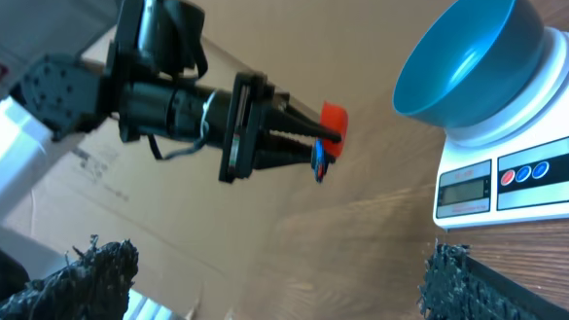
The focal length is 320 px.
(1) If the bright blue bowl at (486, 15) were pushed to the right in the image, would it end up nearer the photo's centre?
A) no
B) yes
Solution: A
(2) Suppose the bright blue bowl at (486, 15) gets nudged to the right in the picture; would it end up more centred?
A) no
B) yes
Solution: A
